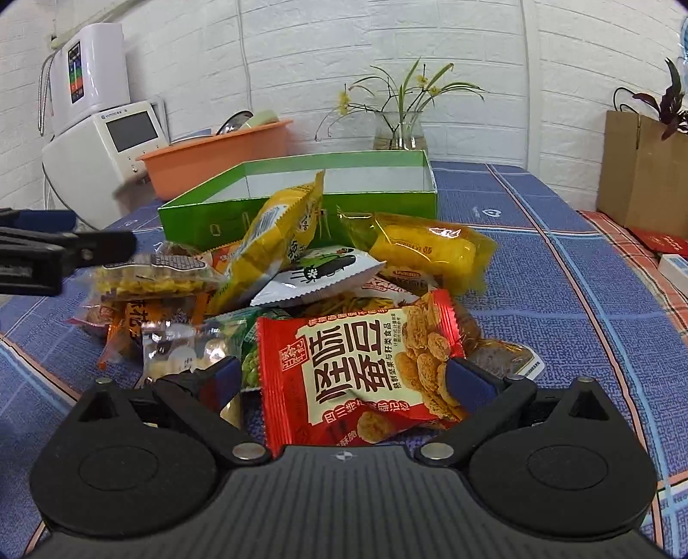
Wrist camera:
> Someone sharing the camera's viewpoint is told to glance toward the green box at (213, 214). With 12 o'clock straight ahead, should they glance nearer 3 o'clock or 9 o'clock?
9 o'clock
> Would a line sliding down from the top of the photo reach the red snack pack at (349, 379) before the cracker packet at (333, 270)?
no
